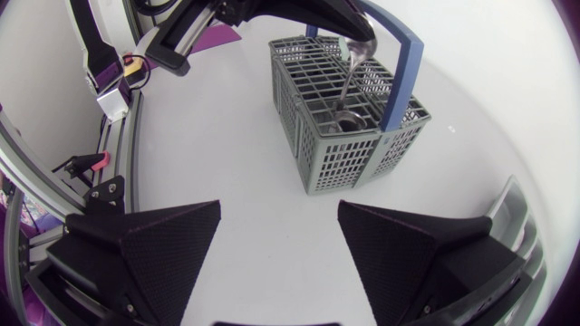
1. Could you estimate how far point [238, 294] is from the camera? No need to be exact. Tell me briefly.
Looking through the camera, point [238, 294] is about 19 cm away.
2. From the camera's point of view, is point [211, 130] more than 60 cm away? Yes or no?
no
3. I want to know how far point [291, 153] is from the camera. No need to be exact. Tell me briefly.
Judging by eye, point [291, 153] is 31 cm from the camera.
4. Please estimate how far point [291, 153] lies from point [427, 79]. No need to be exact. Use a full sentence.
The real-world distance between point [291, 153] and point [427, 79] is approximately 50 cm.
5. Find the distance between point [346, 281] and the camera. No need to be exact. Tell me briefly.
The distance between the lens and point [346, 281] is 20 cm.
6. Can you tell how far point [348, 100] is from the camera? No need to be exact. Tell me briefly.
The camera is separated from point [348, 100] by 20 cm.
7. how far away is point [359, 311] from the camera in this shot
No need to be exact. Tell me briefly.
The camera depth at point [359, 311] is 17 cm.
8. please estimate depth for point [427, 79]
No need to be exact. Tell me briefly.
The image puts point [427, 79] at a depth of 47 cm.
